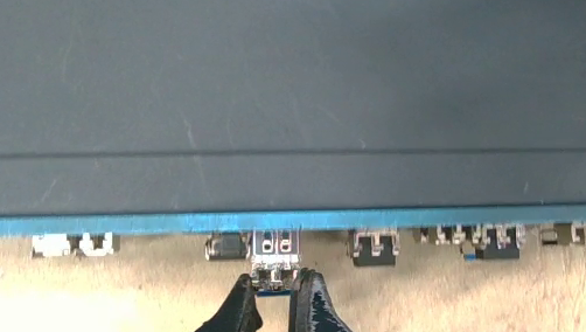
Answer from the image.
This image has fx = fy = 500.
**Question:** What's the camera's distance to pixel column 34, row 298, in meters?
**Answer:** approximately 0.168 meters

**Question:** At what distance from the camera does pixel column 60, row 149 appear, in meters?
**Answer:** approximately 0.135 meters

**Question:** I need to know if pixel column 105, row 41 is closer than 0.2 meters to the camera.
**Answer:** yes

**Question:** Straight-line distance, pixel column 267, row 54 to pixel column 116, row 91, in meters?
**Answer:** approximately 0.043 meters

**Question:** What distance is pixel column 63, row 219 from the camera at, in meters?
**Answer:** approximately 0.131 meters

